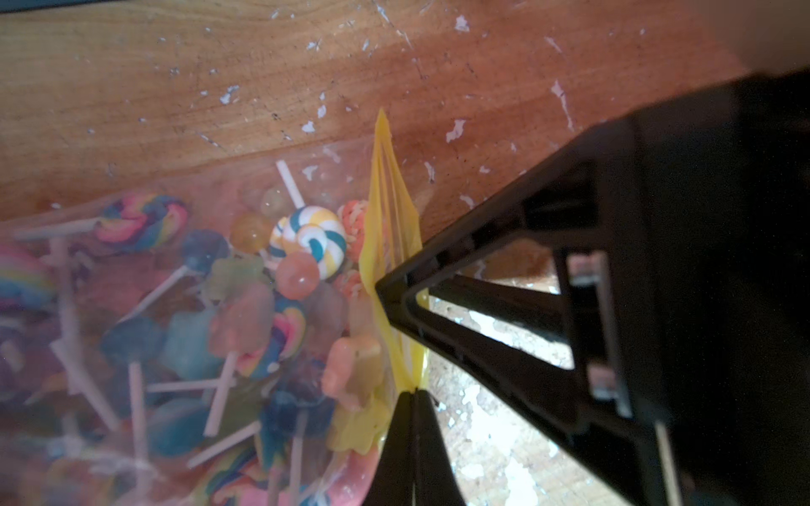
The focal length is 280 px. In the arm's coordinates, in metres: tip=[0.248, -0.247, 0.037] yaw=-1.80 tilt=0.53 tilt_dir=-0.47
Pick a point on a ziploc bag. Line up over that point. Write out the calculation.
Ziploc bag: pixel (187, 290)
Going straight down, the gripper lands at: (402, 376)
Error right in the image: about -0.080 m
Error up in the image: about 0.035 m
Image right, in the arm's axes = (cos(yaw), sin(yaw)) = (cos(-1.80), sin(-1.80)) = (-0.227, -0.974)
Image up, in the arm's axes = (-sin(yaw), cos(yaw)) = (0.974, -0.227)
Move = error right * image right + error up * image up = -0.080 * (-0.227, -0.974) + 0.035 * (0.974, -0.227) = (0.052, 0.070) m
Goal = tip + move = (0.248, -0.247) + (0.052, 0.070) = (0.300, -0.177) m
Length of the move = sqrt(0.052^2 + 0.070^2) = 0.087 m
Lined up before moving (within 0.02 m)? 0.087 >= 0.02, so no
